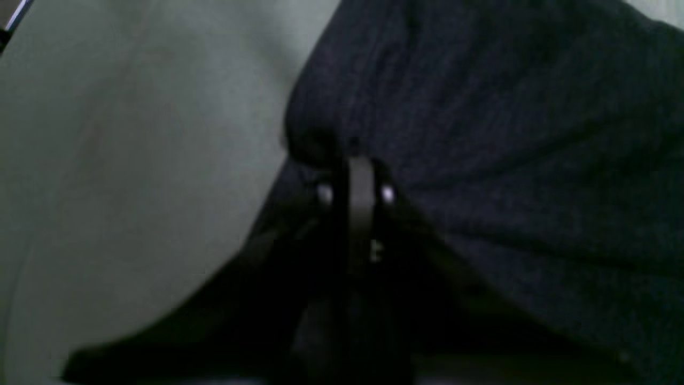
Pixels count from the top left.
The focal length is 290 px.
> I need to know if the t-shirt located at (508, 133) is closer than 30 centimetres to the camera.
yes
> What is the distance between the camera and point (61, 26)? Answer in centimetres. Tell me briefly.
Measured from the camera, point (61, 26) is 15.1 centimetres away.
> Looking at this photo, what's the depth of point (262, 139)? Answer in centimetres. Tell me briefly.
Relative to the camera, point (262, 139) sits at a depth of 12.7 centimetres.
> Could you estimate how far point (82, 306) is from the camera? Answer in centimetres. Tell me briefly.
The estimated depth of point (82, 306) from the camera is 12.0 centimetres.
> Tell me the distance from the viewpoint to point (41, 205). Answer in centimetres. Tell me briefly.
Relative to the camera, point (41, 205) sits at a depth of 13.1 centimetres.
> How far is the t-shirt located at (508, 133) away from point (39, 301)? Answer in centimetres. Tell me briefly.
The straight-line distance between the t-shirt located at (508, 133) and point (39, 301) is 20.9 centimetres.
